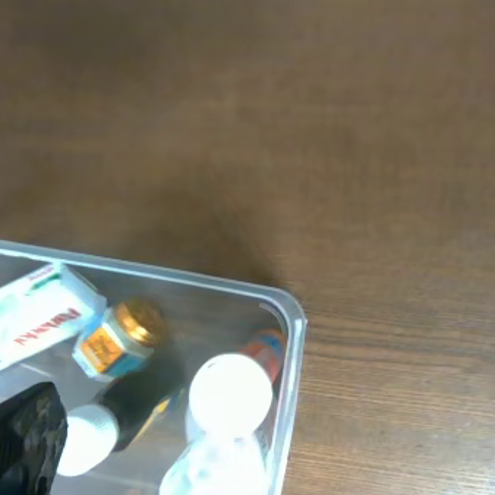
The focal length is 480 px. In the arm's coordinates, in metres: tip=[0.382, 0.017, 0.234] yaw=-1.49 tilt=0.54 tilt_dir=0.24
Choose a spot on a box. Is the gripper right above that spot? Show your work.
Box: pixel (10, 322)
Where the gripper would land: (325, 319)
Gap right in the image ≈ -0.206 m
Gap up in the image ≈ -0.001 m
Image right, in the arm's axes = (cos(yaw), sin(yaw)) = (cos(-1.49), sin(-1.49)) = (0.081, -0.997)
Image up, in the arm's axes = (-sin(yaw), cos(yaw)) = (0.997, 0.081)
Move = gap right × image right + gap up × image up = -0.206 × (0.081, -0.997) + (-0.001) × (0.997, 0.081) = (-0.018, 0.205) m
Target = tip + move = (0.382, 0.017) + (-0.018, 0.205) = (0.364, 0.222) m
Length of the move = √((-0.018)² + 0.205²) = 0.206 m
Lined up (within 0.02 m)? 0.206 ≥ 0.02, so no
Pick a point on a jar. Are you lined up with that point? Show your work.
Jar: pixel (119, 337)
Where the gripper would land: (325, 319)
Gap right in the image ≈ -0.132 m
Gap up in the image ≈ -0.010 m
Image right, in the arm's axes = (cos(yaw), sin(yaw)) = (cos(-1.49), sin(-1.49)) = (0.081, -0.997)
Image up, in the arm's axes = (-sin(yaw), cos(yaw)) = (0.997, 0.081)
Move = gap right × image right + gap up × image up = -0.132 × (0.081, -0.997) + (-0.010) × (0.997, 0.081) = (-0.021, 0.131) m
Target = tip + move = (0.382, 0.017) + (-0.021, 0.131) = (0.361, 0.148) m
Length of the move = √((-0.021)² + 0.131²) = 0.133 m
Lined up (within 0.02 m)? 0.133 ≥ 0.02, so no
